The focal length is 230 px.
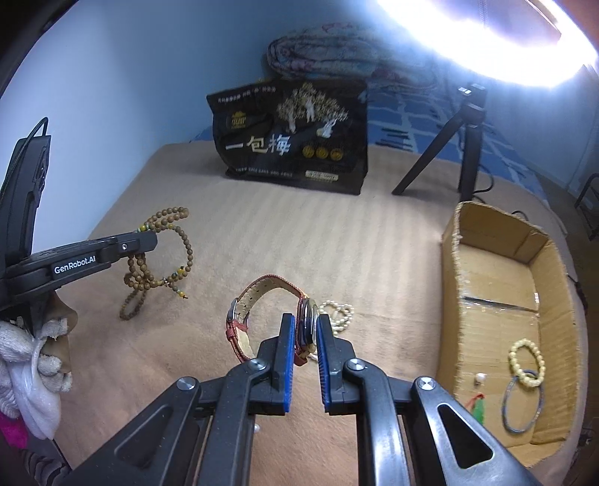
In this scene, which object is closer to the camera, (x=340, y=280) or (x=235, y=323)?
(x=235, y=323)

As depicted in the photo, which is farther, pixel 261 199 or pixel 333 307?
pixel 261 199

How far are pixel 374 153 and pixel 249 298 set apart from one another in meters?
0.348

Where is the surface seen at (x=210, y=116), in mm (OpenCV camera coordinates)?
(-304, -476, 612)

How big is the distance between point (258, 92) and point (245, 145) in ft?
0.305

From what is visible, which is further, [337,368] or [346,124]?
[346,124]

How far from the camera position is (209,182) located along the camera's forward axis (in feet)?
1.218

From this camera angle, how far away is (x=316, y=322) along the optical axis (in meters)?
0.112

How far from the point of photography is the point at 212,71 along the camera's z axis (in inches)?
20.78

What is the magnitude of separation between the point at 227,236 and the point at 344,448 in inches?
10.84

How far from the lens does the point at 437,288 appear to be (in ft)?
0.708

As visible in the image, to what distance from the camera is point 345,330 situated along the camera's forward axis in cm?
20.5

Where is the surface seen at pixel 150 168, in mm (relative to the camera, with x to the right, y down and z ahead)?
(-373, -227, 445)

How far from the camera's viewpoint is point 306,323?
11.2cm

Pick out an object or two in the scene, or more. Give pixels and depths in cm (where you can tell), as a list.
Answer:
- red-strapped watch (262, 310): 22.6 cm
- cardboard box (449, 269): 18.7 cm
- white pearl strand (339, 314)
- yellow bead bracelet (526, 361)
- tan blanket (300, 232): 28.2 cm
- thin bangle (522, 402)

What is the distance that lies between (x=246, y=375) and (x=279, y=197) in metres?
0.287

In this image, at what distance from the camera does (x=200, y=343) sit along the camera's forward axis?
0.688ft

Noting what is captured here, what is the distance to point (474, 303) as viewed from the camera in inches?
7.59
